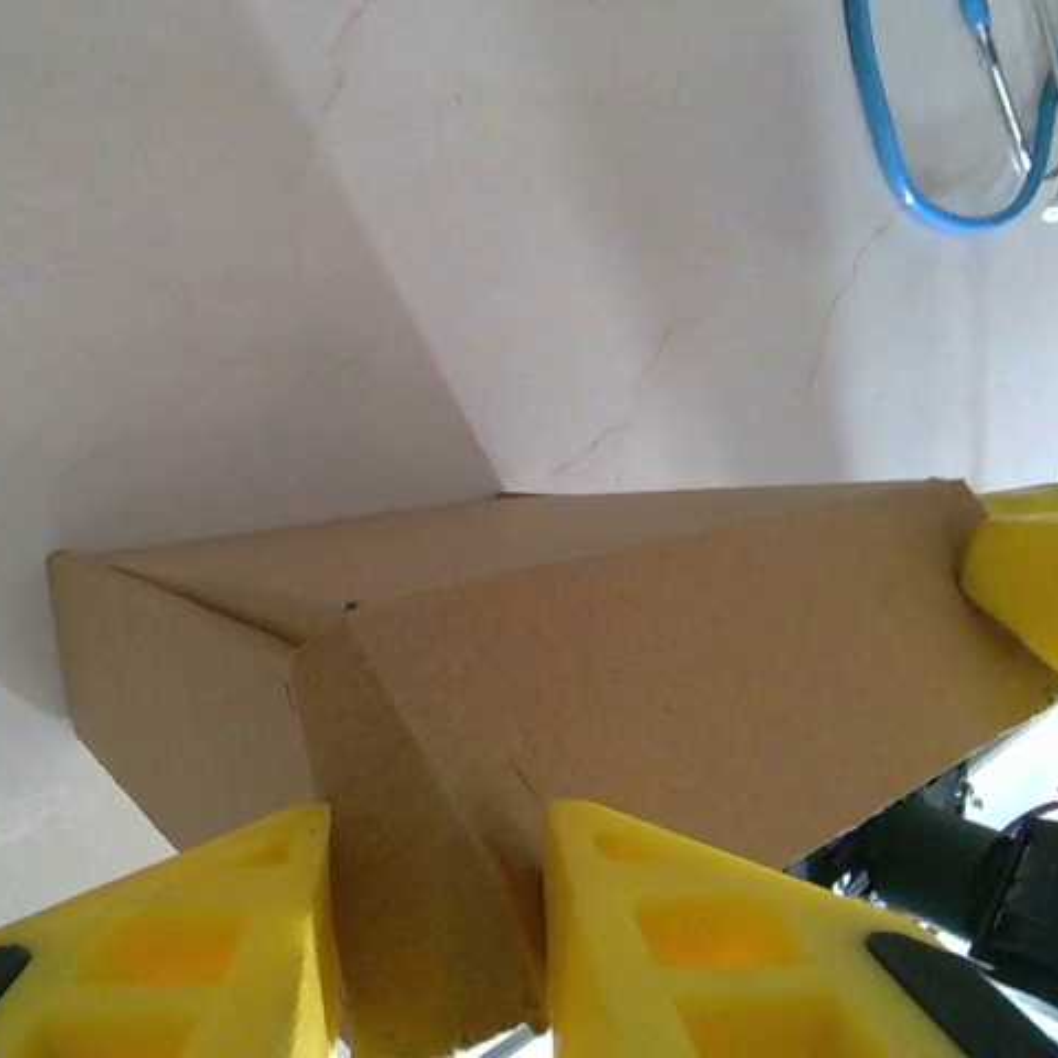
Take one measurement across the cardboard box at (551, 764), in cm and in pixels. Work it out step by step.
Actual size: about 17.1 cm
Edge pixels: (151, 815), (1047, 702)
Apparent size = sqrt((1047 - 151)^2 + (815 - 702)^2) = 903 px
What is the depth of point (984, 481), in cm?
53.1
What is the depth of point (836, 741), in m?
0.13
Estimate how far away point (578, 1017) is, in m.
0.07
